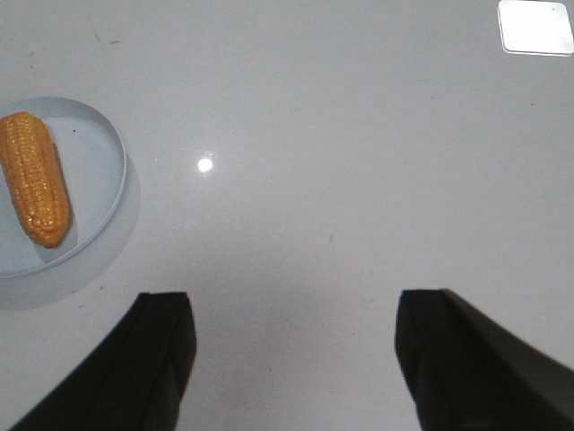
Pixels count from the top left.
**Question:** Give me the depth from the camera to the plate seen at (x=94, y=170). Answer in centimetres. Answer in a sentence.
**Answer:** Measured from the camera, the plate seen at (x=94, y=170) is 42.6 cm away.

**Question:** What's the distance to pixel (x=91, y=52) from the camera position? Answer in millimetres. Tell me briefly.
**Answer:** The range from the camera to pixel (x=91, y=52) is 494 mm.

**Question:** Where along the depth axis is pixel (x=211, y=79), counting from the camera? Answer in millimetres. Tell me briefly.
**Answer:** The distance between the lens and pixel (x=211, y=79) is 474 mm.

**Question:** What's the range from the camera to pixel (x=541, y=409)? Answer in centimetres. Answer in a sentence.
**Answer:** From the viewpoint of this photo, pixel (x=541, y=409) is 6.7 cm away.

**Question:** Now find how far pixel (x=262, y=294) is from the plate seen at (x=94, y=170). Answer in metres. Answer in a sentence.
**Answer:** From the plate seen at (x=94, y=170) to pixel (x=262, y=294) it is 0.204 m.

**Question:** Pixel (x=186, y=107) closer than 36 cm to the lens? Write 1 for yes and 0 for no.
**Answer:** 0

